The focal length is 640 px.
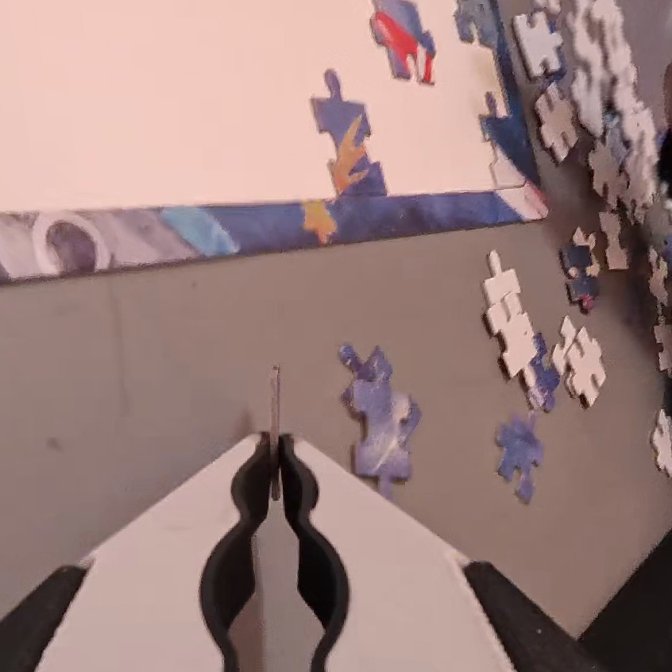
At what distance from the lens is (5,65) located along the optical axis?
0.521ft

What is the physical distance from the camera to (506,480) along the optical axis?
0.263 metres

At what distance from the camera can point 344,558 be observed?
0.303 feet

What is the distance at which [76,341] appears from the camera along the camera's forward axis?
14.9cm

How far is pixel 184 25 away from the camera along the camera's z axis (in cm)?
20.3

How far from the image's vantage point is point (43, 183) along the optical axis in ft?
0.511

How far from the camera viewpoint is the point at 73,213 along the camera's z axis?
0.159 metres

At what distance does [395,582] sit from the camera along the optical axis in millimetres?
87
